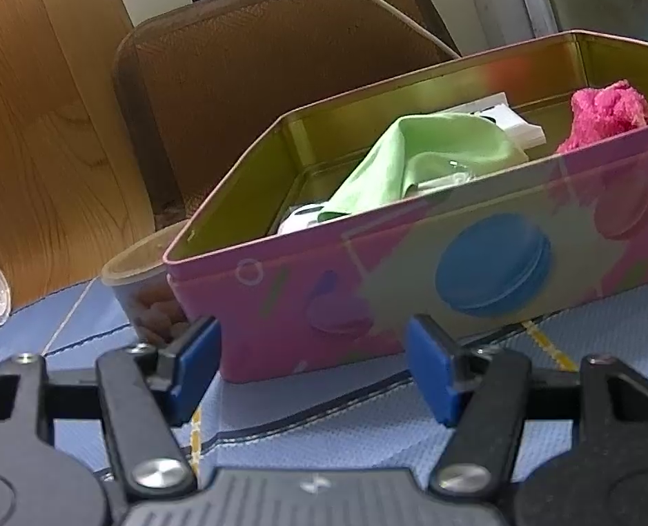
Question: Which one is closer to the lens, pixel (97, 228) or pixel (332, 103), in this image?
Answer: pixel (332, 103)

Question: How far does pixel (555, 36) lie from the point of view of this shot in cm? Number only.
Answer: 39.6

Question: In the actual world, pixel (555, 36) is how far from pixel (332, 103) in cm? Number only.
Answer: 22.3

Question: When you look at this photo, can you tell me which of the two, pixel (411, 213) or pixel (450, 153), is positioned farther away from the camera that took it?
Answer: pixel (450, 153)

Question: How far away from the viewer does pixel (319, 138) sit in cm? Number only.
Answer: 47.4

Question: the depth at pixel (530, 349) in cm? Number only.
Answer: 18.4

